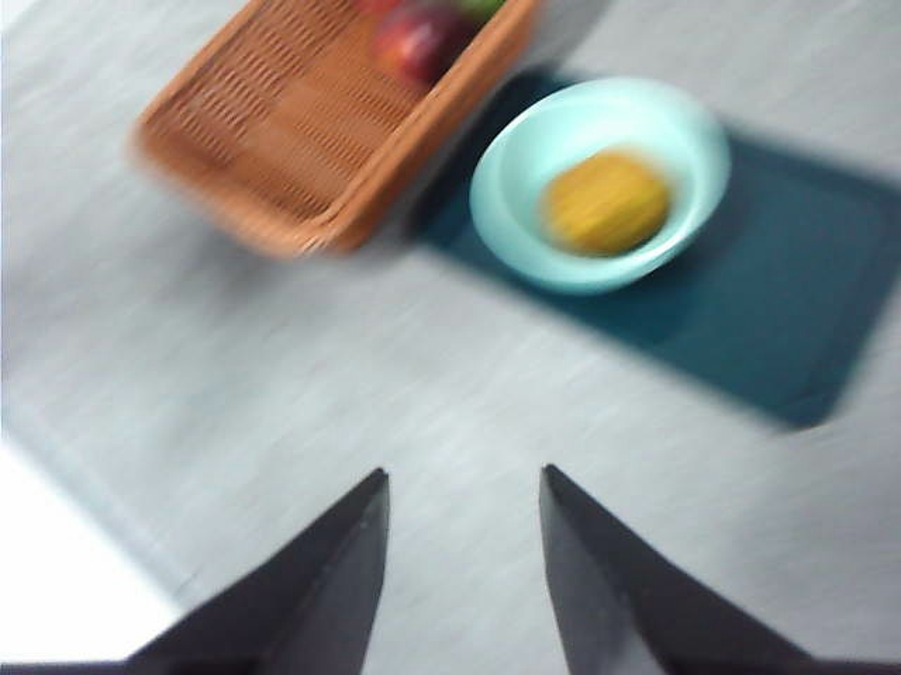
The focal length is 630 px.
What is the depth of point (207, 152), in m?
0.46
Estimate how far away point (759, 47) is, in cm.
41.8
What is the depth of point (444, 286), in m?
0.40
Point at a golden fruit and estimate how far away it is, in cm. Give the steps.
Location: (606, 201)
Opposite edges: (549, 236), (663, 174)
Apparent size = √((663 − 549)² + (236 − 174)²) = 130 px
Real size ≈ 7.0 cm
Distance = focal length × real size ÷ apparent size = 630 × 7.0 ÷ 130 = 33.9 cm
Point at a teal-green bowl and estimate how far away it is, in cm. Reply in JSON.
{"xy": [507, 211], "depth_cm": 36.4}
